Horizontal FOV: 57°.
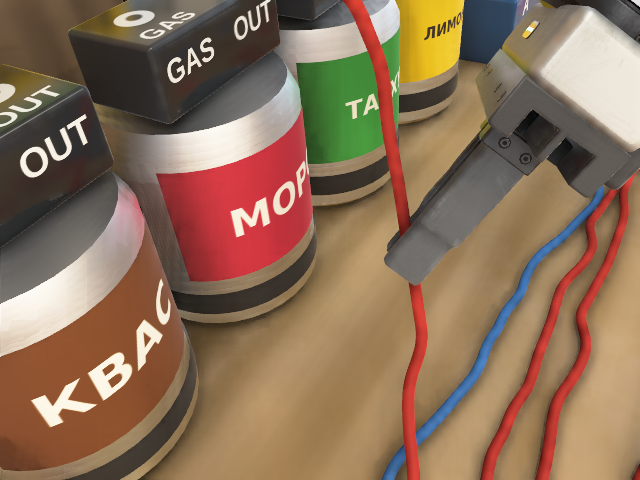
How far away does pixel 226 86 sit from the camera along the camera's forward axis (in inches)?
12.40

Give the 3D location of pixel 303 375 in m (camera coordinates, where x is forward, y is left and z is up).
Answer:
(0.354, 0.010, -0.081)

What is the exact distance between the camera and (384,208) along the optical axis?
464 mm

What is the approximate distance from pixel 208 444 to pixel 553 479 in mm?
181

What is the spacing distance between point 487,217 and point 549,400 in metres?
0.159

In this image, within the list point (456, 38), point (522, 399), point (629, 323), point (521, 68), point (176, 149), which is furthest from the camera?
point (456, 38)

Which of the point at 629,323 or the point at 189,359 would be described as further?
the point at 629,323

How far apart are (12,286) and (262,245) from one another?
15.4 centimetres

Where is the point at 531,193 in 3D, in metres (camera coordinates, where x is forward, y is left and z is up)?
(0.465, -0.167, 0.037)

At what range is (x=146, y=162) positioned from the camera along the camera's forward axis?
30.0 cm

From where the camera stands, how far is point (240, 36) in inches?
12.27

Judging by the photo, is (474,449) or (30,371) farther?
(474,449)

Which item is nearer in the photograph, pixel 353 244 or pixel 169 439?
pixel 169 439

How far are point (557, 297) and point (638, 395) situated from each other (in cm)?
7.4

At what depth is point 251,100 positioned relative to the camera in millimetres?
310

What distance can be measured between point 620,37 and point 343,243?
0.885ft

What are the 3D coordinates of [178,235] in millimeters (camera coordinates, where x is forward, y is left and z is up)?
(331, 79, 3)

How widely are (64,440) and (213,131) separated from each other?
0.523ft

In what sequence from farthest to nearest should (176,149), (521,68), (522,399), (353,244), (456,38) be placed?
1. (456,38)
2. (353,244)
3. (522,399)
4. (176,149)
5. (521,68)

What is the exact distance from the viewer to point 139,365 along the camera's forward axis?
0.893ft

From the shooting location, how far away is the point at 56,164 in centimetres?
23.6

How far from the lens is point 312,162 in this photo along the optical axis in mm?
437

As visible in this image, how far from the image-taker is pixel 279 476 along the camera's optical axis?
0.308m
